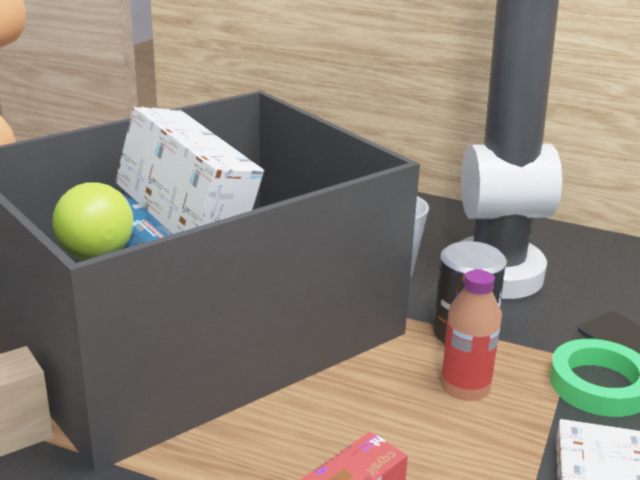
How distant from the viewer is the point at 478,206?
1.08 m

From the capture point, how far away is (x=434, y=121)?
1.36m

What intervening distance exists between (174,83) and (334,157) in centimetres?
57.0

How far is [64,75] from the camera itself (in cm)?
265.6

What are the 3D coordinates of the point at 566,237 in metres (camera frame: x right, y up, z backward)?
(0.360, 0.004, -1.294)

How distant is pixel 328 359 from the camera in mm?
986

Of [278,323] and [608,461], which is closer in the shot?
[608,461]

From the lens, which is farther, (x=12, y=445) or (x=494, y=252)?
(x=494, y=252)

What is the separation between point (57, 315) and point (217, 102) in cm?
41.6

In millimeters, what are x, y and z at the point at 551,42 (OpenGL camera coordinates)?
(270, 231, -1034)

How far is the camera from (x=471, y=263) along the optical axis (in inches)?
38.93

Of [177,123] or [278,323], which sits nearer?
[278,323]

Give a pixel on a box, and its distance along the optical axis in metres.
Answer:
(184,171), 0.912 metres

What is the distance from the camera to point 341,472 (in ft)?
2.59

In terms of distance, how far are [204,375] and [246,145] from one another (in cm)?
39.4

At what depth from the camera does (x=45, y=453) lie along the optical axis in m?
0.86

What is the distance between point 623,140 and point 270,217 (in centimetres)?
63.7

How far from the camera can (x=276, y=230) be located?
86.1 cm
